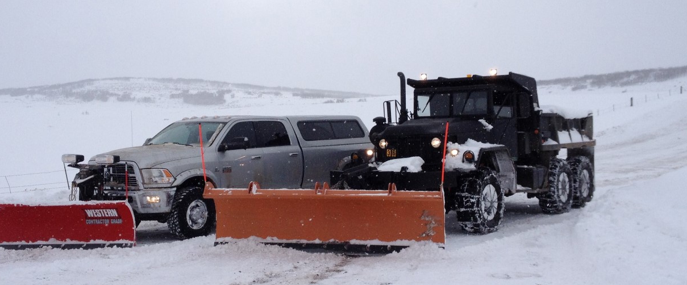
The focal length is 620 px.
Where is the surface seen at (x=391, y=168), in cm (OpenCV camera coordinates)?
(65, 35, 844)

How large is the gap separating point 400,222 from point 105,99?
58486 millimetres

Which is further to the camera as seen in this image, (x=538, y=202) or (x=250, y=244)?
(x=538, y=202)

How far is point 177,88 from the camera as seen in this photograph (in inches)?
2853

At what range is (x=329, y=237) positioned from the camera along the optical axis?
7128 mm

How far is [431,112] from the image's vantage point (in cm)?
1008

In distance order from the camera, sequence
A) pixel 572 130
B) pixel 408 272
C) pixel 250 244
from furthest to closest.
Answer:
pixel 572 130 > pixel 250 244 > pixel 408 272

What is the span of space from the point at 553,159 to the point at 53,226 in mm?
7927

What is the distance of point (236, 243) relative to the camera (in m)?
7.42

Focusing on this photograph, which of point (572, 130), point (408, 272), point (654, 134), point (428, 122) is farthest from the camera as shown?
point (654, 134)

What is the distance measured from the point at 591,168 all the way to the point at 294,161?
19.6 ft

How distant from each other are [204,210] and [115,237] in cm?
138

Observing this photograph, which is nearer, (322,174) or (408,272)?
(408,272)

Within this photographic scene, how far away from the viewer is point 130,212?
7454 mm

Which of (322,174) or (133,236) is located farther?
(322,174)

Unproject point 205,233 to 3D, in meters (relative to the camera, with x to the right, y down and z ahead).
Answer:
(-1.92, 1.27, 8.55)

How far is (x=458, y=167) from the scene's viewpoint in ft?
27.2

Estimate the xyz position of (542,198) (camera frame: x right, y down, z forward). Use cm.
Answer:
(338, 96, 1057)

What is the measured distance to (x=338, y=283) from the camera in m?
5.80

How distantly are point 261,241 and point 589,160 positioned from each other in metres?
7.49

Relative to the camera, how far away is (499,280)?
572 cm

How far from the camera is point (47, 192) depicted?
12342 mm

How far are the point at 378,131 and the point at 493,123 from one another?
5.81 feet
